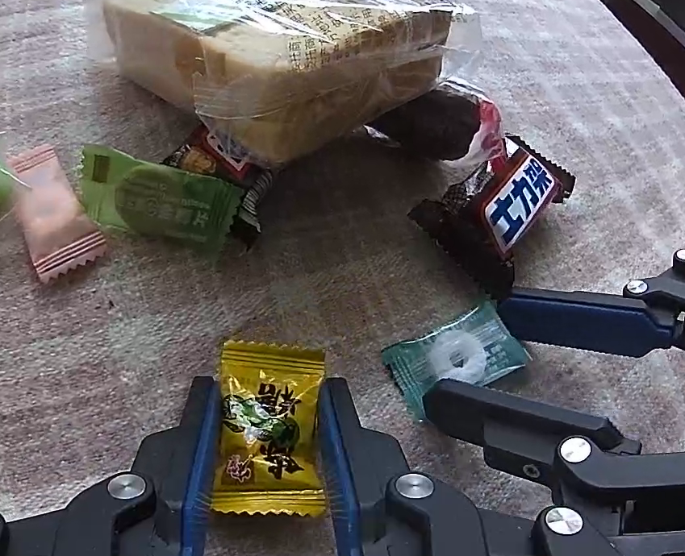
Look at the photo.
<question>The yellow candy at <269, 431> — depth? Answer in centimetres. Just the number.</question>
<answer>12</answer>
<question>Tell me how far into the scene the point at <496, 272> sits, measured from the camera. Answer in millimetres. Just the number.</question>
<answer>159</answer>
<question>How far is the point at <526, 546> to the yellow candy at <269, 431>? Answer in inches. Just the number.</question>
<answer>3</answer>
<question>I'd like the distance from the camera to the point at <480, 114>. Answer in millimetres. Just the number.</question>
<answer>164</answer>
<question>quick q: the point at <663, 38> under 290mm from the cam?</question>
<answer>No.</answer>
